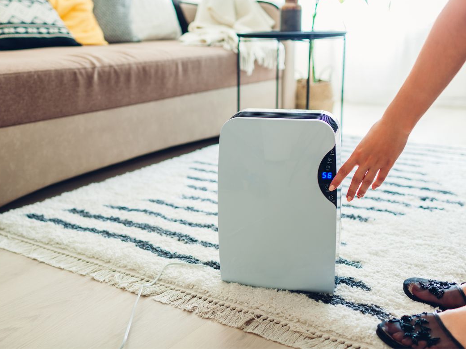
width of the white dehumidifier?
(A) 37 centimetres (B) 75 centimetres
A
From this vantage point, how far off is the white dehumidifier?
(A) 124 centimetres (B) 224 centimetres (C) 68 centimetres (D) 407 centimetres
B
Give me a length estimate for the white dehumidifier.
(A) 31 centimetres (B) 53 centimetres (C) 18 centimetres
B
